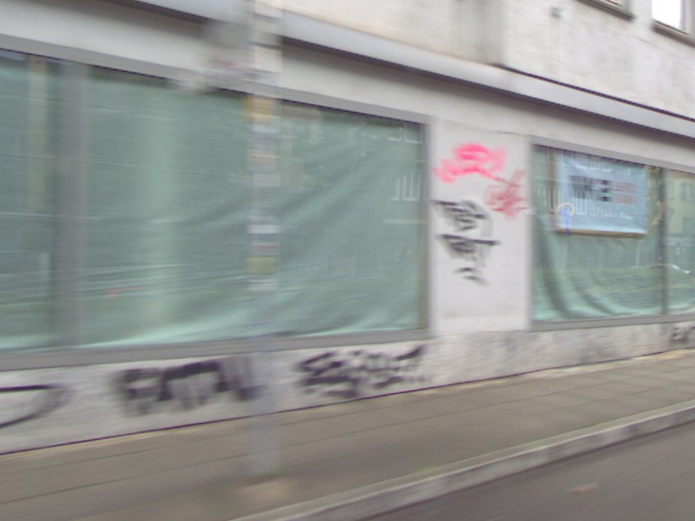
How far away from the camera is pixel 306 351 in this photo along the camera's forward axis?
6639mm

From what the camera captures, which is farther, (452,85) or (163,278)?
(452,85)

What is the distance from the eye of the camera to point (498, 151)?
321 inches

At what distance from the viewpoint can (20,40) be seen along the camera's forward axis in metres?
5.26

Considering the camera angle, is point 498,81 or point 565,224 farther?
point 565,224

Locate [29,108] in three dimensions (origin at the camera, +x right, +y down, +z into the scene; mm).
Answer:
(-2184, -1009, 5343)

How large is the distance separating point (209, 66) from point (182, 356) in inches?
85.2

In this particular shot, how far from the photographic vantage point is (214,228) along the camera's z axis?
620 centimetres

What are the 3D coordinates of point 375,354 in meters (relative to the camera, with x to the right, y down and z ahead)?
(0.26, 0.84, 7.03)

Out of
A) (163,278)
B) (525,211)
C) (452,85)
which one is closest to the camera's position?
(163,278)

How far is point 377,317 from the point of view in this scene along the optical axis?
23.4ft

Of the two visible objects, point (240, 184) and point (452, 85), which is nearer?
point (240, 184)

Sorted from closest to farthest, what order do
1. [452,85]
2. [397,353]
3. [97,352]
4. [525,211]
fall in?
[97,352]
[397,353]
[452,85]
[525,211]

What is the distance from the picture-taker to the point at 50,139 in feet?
17.8

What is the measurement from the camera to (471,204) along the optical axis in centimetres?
785

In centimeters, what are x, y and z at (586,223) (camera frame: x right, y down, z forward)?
(293, -43, 913)

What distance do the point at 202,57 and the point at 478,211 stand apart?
11.2 ft

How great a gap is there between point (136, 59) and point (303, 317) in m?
2.42

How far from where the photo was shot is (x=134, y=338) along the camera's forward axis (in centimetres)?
576

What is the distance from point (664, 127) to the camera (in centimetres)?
1019

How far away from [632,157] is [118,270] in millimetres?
7002

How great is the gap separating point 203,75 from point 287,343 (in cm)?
240

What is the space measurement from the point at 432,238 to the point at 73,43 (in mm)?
3696
